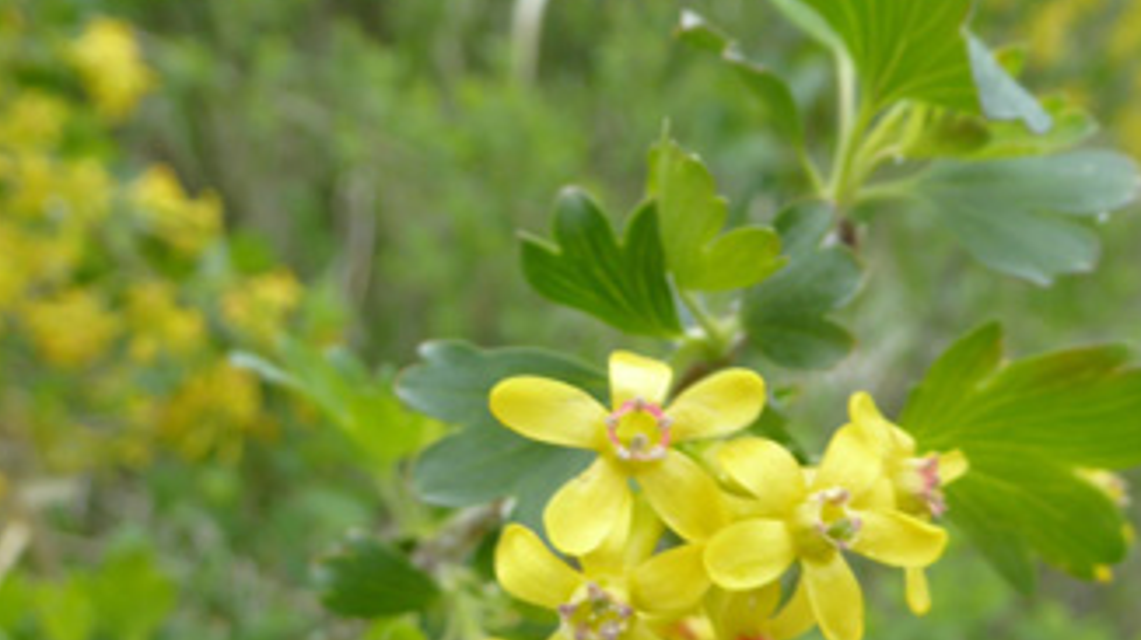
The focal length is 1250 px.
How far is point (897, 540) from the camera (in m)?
0.089
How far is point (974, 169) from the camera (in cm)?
11.0
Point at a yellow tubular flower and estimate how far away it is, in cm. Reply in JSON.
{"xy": [628, 442], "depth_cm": 8.9}
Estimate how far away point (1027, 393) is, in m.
0.100
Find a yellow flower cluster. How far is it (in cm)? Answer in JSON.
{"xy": [656, 599], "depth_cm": 8.7}
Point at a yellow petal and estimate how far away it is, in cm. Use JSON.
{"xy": [547, 410], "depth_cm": 9.1}
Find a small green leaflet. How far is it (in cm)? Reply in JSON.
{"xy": [1041, 445], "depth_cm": 10.2}
